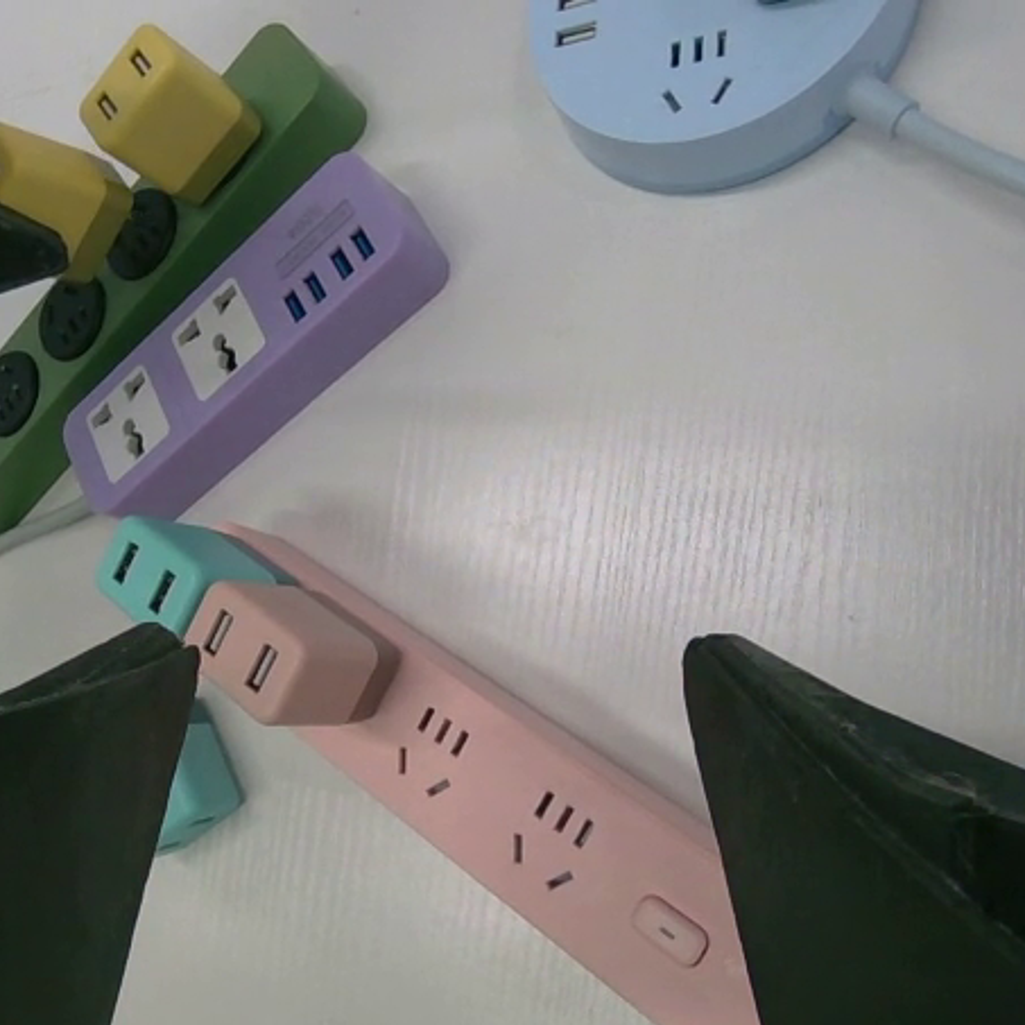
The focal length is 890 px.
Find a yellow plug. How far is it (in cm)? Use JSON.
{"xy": [164, 114], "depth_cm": 28.6}
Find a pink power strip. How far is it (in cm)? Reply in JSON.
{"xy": [609, 870], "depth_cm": 22.3}
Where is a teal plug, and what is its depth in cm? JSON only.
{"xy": [157, 571], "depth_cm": 24.9}
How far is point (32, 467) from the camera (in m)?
0.372
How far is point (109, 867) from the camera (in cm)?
11.6
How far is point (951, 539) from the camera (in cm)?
22.2
